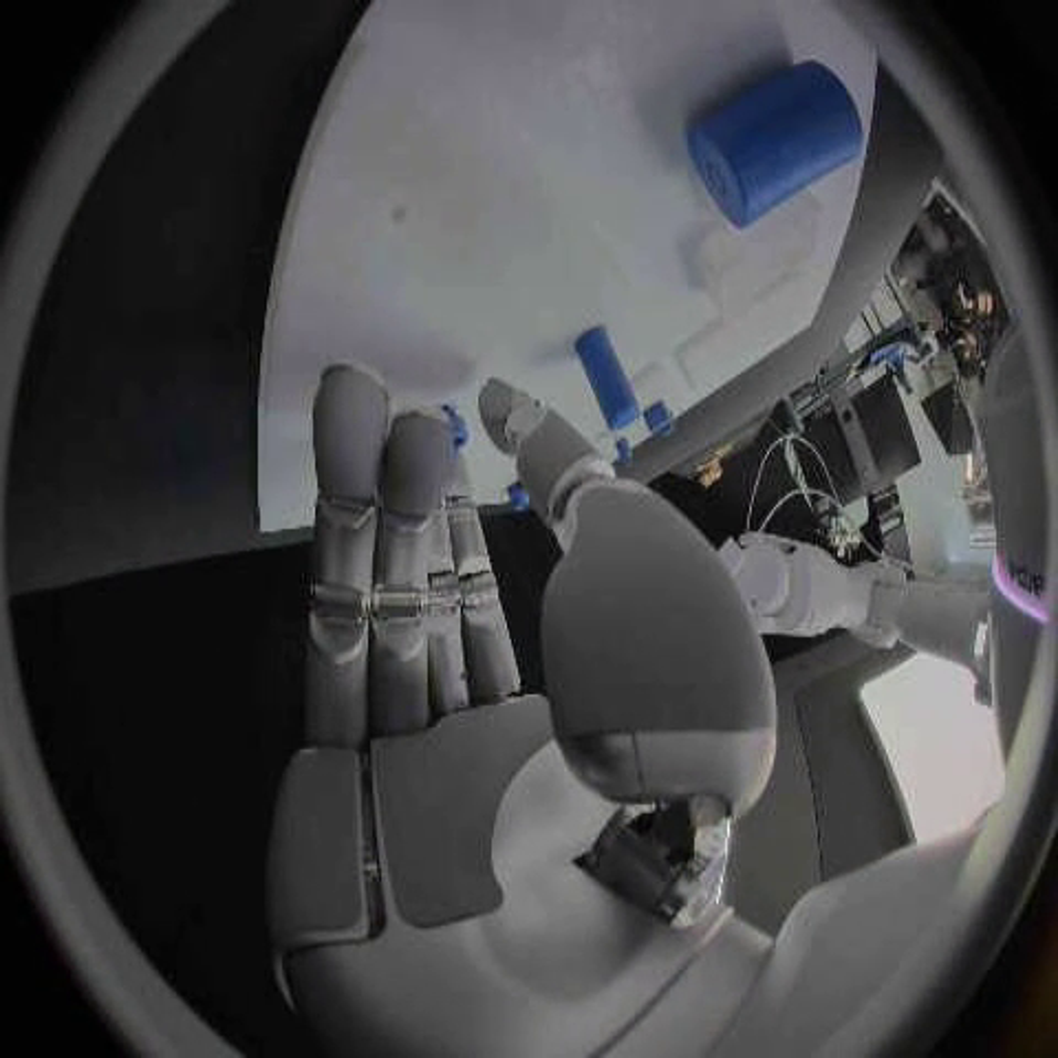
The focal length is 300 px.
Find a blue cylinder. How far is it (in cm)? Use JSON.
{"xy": [618, 406], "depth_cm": 11.8}
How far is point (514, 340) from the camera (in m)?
0.126
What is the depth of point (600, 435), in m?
0.279
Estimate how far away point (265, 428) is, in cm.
9.6
